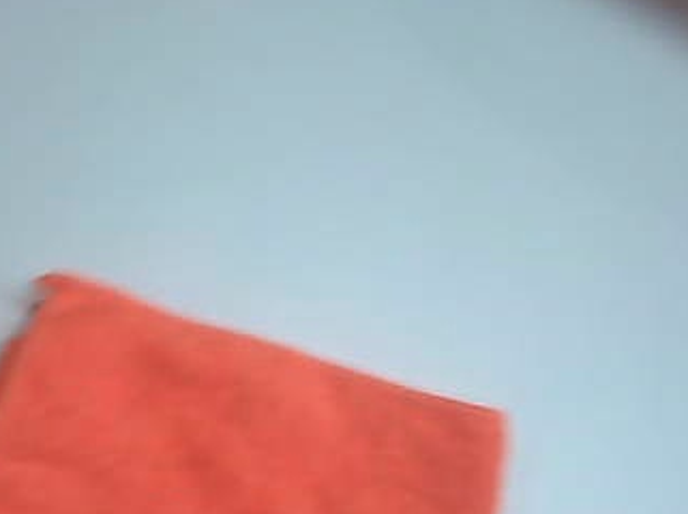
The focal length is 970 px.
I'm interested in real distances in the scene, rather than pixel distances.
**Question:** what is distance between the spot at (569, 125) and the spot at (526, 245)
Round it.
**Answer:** Estimated: 7 cm.

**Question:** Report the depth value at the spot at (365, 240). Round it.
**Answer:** Roughly 36 cm from the viewpoint.

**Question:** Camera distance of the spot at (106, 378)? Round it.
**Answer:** Estimated at 29 cm.

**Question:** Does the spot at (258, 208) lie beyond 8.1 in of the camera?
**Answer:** yes

